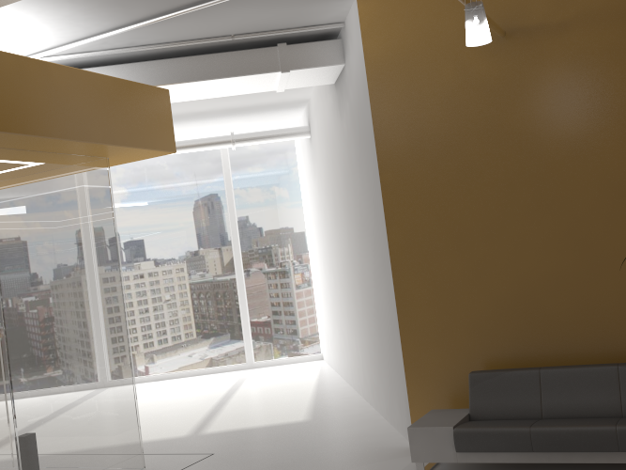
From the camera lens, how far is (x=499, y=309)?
7.89m

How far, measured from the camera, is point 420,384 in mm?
8219

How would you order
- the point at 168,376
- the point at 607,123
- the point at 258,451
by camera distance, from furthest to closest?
the point at 168,376 > the point at 258,451 > the point at 607,123

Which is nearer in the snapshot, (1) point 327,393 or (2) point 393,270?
(2) point 393,270

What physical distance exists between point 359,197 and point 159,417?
4.51 metres

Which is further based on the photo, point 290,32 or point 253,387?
point 253,387

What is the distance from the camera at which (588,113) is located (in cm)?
754

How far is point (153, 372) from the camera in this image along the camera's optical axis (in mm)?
15954

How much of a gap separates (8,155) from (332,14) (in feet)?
12.1

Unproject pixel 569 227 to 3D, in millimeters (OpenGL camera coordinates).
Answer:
(2281, 70, -7631)

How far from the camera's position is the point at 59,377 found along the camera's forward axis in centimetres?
759

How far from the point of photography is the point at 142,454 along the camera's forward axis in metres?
8.58

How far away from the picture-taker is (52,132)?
7.21 metres

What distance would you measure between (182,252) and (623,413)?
34.4ft

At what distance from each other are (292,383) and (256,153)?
16.2 feet

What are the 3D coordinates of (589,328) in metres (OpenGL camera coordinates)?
(2.45, -0.83, -7.58)

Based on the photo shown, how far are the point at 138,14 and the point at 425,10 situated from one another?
109 inches

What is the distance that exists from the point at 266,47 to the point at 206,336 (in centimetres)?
794

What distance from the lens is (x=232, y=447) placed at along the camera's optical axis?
29.9ft

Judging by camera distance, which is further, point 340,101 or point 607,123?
point 340,101

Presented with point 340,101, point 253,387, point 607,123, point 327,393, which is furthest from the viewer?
point 253,387

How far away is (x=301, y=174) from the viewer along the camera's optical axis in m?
16.0

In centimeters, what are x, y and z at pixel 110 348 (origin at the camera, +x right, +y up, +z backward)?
(-206, -115, -832)
